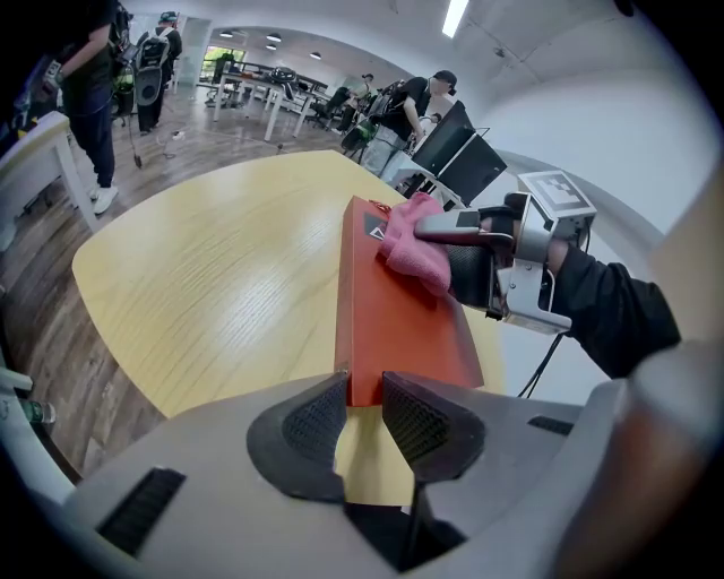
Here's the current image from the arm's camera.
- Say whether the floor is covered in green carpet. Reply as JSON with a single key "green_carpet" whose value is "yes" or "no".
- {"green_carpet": "no"}
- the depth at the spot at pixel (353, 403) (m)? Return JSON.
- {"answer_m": 0.105}
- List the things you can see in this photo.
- An orange-red box, a pink cloth, two gripper devices, a light wood table, white desks, black monitors, a plastic bottle and several people.
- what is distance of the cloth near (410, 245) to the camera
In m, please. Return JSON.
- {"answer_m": 0.185}
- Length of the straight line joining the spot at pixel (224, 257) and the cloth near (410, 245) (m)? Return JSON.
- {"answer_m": 0.191}
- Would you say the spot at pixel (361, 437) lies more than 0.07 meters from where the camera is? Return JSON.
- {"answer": true}
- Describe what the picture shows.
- A gripper in the foreground is at the near end of an orange-red box on a light wood table while another gripper device, worn on an arm, holds a pink cloth against the box, with people and desks in the room behind.
